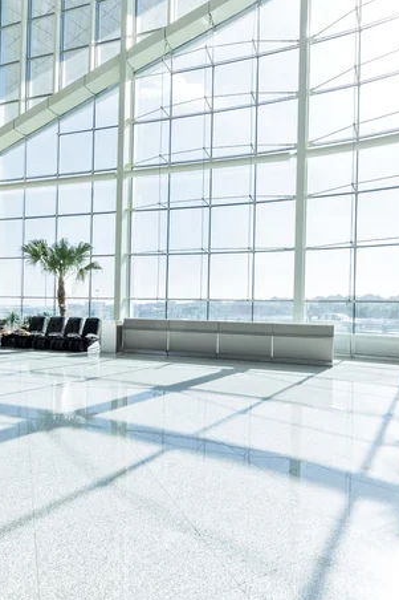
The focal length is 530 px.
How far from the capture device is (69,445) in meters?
5.07

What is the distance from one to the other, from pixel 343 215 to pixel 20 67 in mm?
14631

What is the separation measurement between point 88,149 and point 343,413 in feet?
53.3

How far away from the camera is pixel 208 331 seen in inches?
573

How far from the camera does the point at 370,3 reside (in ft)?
50.3

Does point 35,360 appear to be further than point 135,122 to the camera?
No

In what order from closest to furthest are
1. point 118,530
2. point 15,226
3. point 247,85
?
point 118,530
point 247,85
point 15,226

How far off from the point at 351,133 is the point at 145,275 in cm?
795

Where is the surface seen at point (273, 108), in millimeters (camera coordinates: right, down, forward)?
(2297, -5909, 16526)

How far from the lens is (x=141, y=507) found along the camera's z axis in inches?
137

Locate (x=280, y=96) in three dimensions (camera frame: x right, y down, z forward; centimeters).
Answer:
(248, -623, 1640)

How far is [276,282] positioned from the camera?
52.3ft

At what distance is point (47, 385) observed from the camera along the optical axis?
30.0ft

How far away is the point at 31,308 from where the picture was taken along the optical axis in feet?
69.1

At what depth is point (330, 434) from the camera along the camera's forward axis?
18.5ft

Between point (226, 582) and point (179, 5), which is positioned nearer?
point (226, 582)

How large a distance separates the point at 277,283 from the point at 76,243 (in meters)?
7.67

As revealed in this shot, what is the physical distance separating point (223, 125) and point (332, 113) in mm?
3577

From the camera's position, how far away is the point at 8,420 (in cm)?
624

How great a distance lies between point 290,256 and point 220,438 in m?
10.9

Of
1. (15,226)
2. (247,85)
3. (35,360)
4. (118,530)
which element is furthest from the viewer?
(15,226)

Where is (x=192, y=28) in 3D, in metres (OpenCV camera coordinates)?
(-0.21, -8.89, 17.69)

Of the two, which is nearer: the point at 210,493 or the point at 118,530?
the point at 118,530
